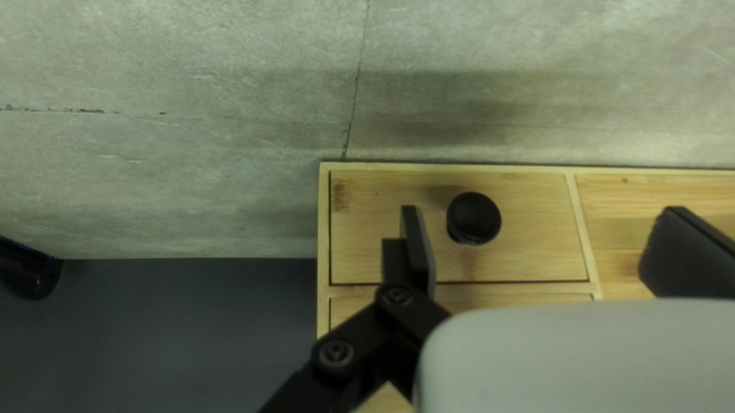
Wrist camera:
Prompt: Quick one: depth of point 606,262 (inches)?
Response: 9.8 inches.

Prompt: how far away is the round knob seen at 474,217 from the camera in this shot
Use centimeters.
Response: 22.3 centimeters.

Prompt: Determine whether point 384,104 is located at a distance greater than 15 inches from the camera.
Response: No.

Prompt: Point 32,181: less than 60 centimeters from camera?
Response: Yes.

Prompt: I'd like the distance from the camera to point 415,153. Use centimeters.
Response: 25.3 centimeters.

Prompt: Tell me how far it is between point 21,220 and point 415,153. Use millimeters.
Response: 332 millimeters.

